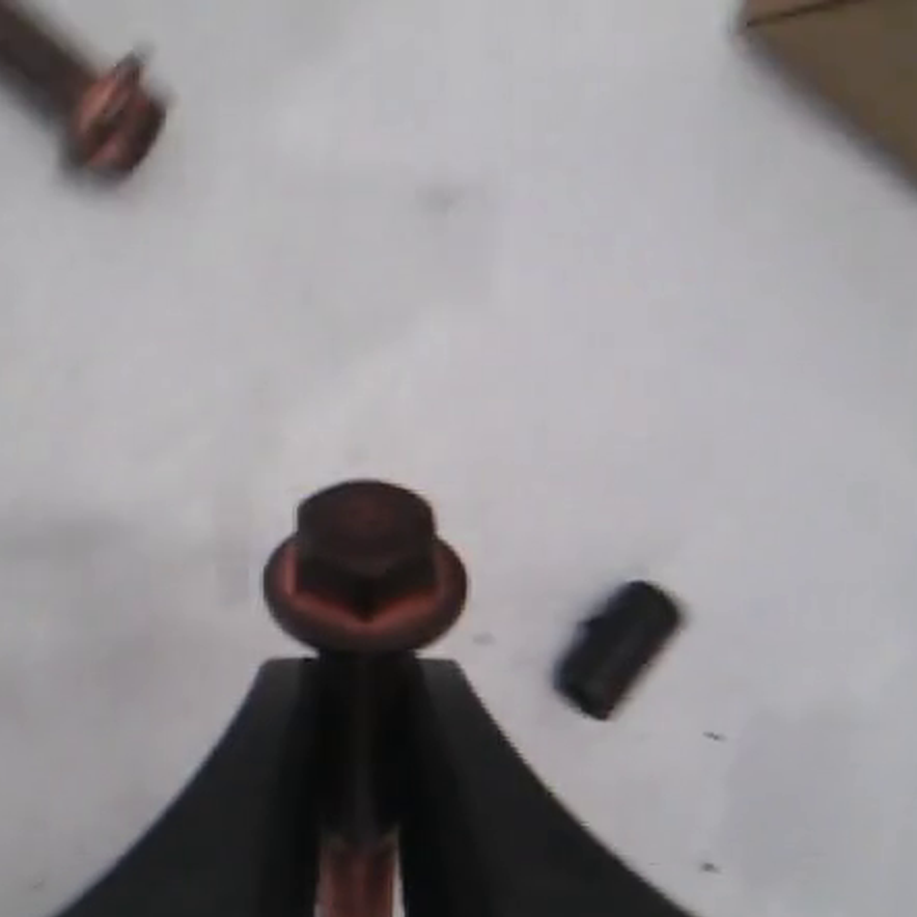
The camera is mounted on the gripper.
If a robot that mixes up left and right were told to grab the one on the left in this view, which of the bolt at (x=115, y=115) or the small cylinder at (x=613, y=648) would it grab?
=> The small cylinder.
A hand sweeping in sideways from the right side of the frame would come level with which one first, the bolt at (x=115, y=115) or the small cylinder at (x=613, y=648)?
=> The small cylinder.
